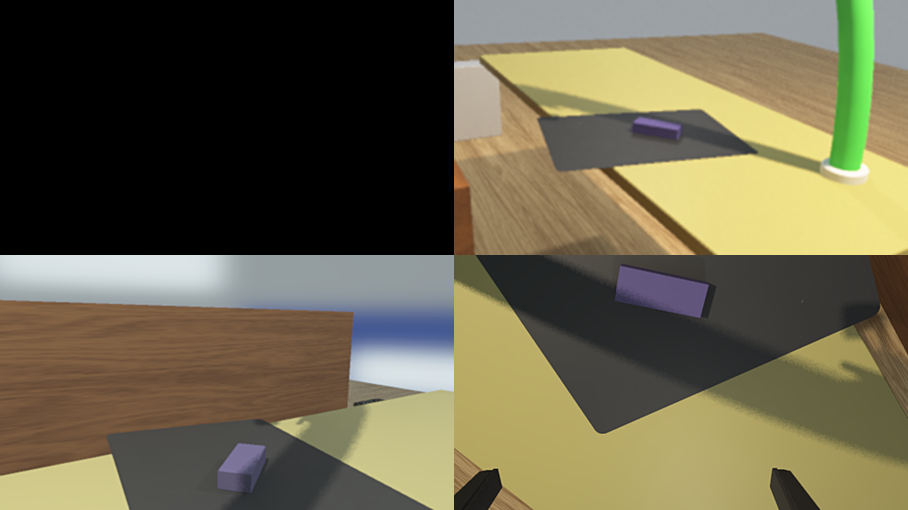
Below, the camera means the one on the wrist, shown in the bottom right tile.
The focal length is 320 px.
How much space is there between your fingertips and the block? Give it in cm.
Approximately 29.4 cm
